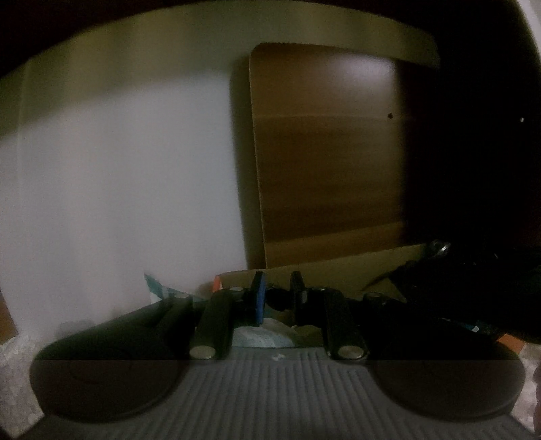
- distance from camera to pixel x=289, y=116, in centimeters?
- Roughly 20.5 centimeters from the viewpoint.
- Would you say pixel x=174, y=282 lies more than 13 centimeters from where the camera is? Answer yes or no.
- Yes
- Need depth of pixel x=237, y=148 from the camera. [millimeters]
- 214 millimeters from the camera.
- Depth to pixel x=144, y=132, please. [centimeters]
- It's roughly 19.1 centimeters from the lens.
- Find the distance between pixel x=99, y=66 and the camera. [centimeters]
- About 16.2 centimeters from the camera.
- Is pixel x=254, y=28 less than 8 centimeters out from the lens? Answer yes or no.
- No
